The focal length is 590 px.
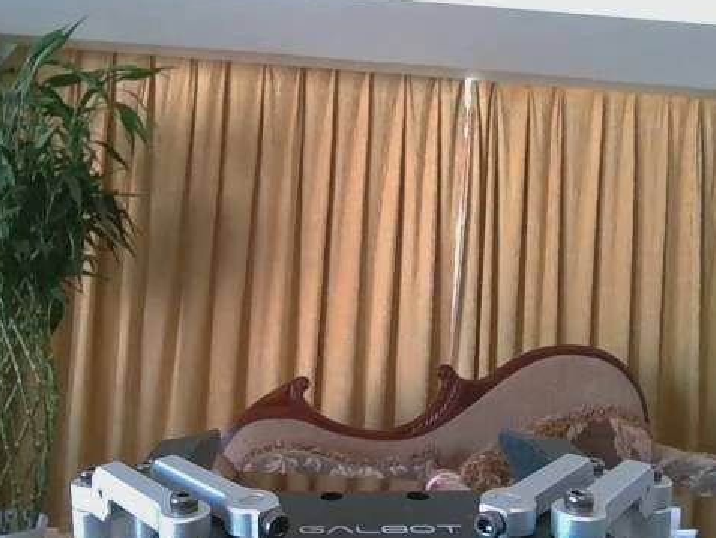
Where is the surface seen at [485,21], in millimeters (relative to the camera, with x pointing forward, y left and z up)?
(2294, -476, 924)

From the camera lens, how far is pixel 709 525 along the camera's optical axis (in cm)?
93.4

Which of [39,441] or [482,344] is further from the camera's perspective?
[482,344]

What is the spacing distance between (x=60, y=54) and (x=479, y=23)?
6.133 feet

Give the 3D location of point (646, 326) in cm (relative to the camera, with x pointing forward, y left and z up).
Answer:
(298.4, -142.9, -29.1)

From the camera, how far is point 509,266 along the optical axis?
295.6 cm

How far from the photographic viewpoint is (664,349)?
9.833ft

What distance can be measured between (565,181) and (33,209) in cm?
241.4

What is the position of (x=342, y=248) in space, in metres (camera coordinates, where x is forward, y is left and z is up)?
(2.860, 0.075, 0.094)

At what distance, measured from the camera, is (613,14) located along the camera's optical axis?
87.16 inches

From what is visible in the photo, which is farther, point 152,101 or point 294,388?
point 152,101

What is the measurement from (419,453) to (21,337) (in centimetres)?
145.4

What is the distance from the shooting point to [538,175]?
9.941 feet

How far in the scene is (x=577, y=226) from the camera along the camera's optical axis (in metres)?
3.02

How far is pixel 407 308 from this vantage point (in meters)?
2.86

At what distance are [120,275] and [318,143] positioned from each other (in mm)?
1140

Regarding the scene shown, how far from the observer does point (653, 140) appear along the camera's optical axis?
3095 mm

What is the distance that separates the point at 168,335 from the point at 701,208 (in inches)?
107.23

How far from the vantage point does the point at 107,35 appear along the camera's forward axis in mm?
2555

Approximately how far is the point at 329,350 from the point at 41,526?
1.38 metres

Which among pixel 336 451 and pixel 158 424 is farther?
pixel 158 424
